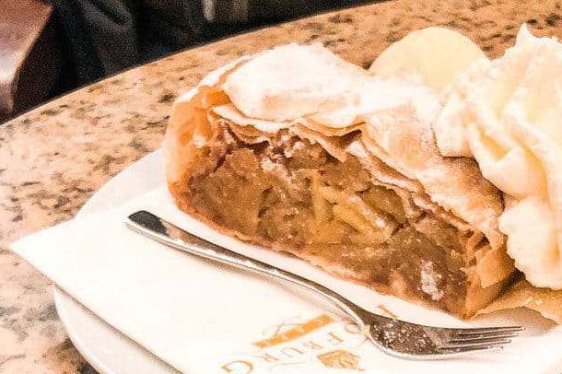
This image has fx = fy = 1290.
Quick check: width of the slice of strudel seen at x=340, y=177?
68 mm

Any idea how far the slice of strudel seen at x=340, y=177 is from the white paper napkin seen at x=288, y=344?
82 mm

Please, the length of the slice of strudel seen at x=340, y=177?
129 mm

